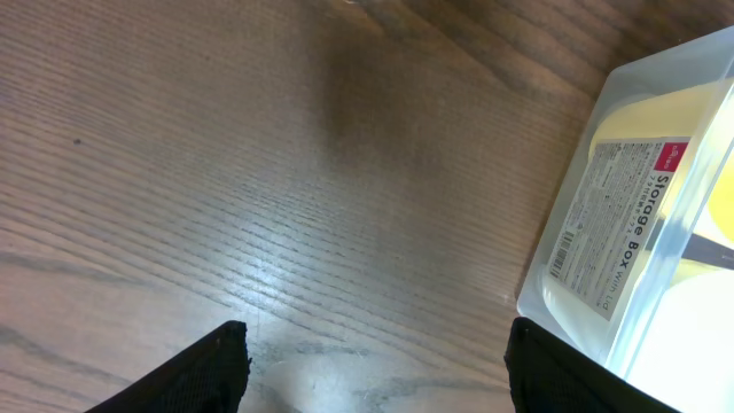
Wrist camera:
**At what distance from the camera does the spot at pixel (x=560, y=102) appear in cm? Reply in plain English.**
Looks like 22.2cm.

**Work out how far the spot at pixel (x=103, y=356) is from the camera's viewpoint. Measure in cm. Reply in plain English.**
I'd estimate 22.7cm.

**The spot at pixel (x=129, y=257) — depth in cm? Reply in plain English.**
21.7cm or so.

